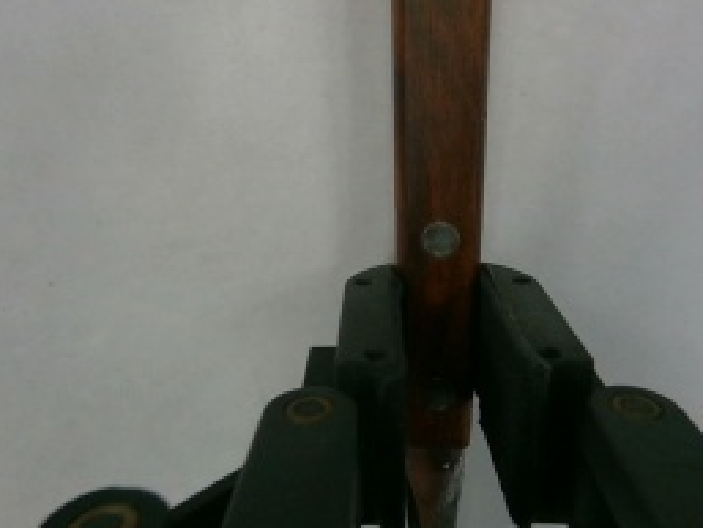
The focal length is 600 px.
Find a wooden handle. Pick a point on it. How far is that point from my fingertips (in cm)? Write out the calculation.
Where the fingertips would meet: pixel (438, 313), depth ≈ 11.4 cm
Wooden handle: pixel (439, 9), depth ≈ 7.9 cm
Forward = object depth − fingertip depth = 7.9 − 11.4 = -3.5 cm
Right of the fingertips ≈ -0.3 cm
Down from the fingertips ≈ -4.3 cm
Distance = √(forward² + right² + down²) = √((-3.5)² + (-0.3)² + (-4.3)²) = 5.6 cm
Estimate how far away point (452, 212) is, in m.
0.085
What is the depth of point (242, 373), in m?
0.115
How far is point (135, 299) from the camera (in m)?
0.112
